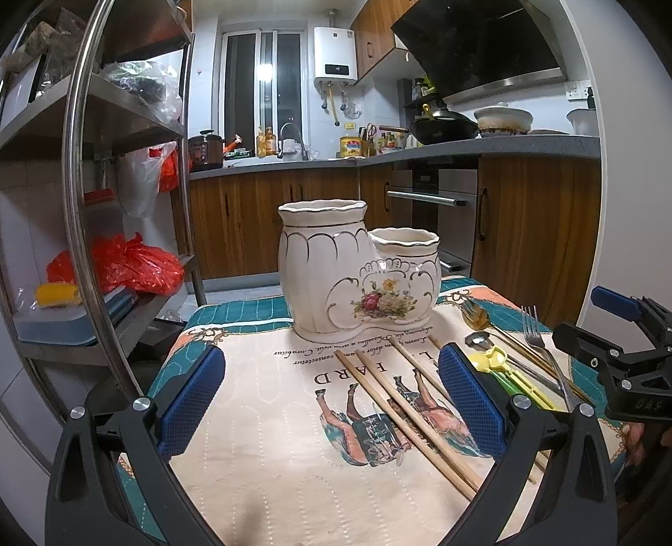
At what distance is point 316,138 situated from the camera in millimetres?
1948

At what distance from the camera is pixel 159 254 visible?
0.55 m

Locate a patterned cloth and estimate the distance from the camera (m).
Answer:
[264,423], 0.159 m

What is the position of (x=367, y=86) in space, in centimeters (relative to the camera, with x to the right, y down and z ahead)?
(26.5, -151.2, 175.5)

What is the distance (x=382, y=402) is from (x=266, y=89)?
242.5cm

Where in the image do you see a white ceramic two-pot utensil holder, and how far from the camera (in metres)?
[359, 273], 0.234 metres

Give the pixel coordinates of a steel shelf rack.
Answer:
(75, 165)

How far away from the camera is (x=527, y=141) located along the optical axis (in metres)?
0.41

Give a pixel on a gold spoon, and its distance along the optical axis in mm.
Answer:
(477, 318), 269 mm

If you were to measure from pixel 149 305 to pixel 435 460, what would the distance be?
54.1 centimetres

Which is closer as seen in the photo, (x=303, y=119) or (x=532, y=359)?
(x=532, y=359)

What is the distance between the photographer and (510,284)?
0.58m

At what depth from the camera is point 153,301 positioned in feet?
1.49

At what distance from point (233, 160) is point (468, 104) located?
1731 millimetres

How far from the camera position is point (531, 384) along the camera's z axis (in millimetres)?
162

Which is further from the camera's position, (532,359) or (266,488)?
(532,359)

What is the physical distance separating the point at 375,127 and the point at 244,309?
1.92 metres

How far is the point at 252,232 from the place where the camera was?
1.55 metres

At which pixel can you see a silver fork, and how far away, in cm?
(544,350), 20.6 cm

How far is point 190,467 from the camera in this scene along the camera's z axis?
0.11 meters

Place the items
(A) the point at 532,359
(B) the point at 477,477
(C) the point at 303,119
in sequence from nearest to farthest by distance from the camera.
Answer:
(B) the point at 477,477 → (A) the point at 532,359 → (C) the point at 303,119

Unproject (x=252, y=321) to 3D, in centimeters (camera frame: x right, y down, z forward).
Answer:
(-9.7, 5.6, 29.2)
